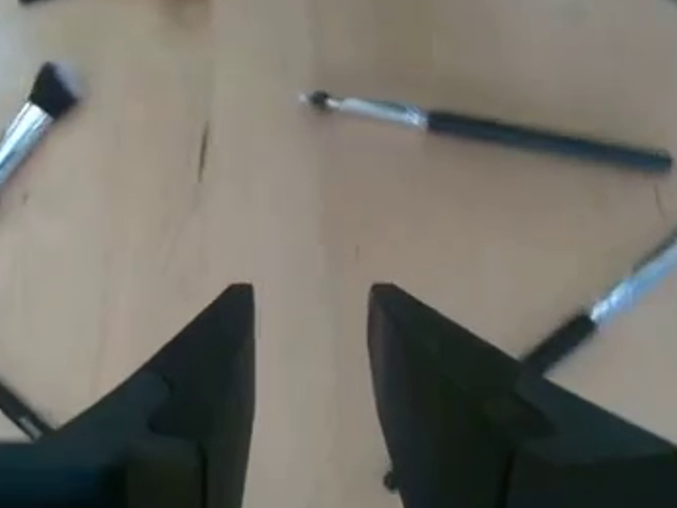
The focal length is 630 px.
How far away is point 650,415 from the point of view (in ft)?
0.705

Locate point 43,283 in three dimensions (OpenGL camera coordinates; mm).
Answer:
(-130, -13, -265)

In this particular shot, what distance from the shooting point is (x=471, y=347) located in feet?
0.281

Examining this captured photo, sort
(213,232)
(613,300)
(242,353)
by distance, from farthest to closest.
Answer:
(213,232)
(613,300)
(242,353)

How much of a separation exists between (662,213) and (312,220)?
12.5 centimetres

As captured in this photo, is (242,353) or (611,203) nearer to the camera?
(242,353)

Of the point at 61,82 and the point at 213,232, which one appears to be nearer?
the point at 213,232

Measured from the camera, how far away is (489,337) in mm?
230

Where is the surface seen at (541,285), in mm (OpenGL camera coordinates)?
(70, -11, -235)

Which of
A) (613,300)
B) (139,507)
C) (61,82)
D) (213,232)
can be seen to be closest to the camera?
(139,507)

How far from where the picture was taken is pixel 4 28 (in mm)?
334

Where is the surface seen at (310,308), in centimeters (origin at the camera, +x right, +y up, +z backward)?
(-1.2, -2.0, -24.3)

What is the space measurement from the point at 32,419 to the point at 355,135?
0.175 metres

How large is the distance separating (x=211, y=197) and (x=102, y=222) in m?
0.052

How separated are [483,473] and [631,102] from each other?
22.5cm

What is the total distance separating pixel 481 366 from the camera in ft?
0.264

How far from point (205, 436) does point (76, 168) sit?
258 millimetres

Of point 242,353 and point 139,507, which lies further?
point 242,353

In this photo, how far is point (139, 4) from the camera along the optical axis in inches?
12.67

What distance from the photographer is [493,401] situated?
0.072m

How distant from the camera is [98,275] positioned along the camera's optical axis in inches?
10.33

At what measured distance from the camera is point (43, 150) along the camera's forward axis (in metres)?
0.294

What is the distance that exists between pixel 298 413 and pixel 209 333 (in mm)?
152
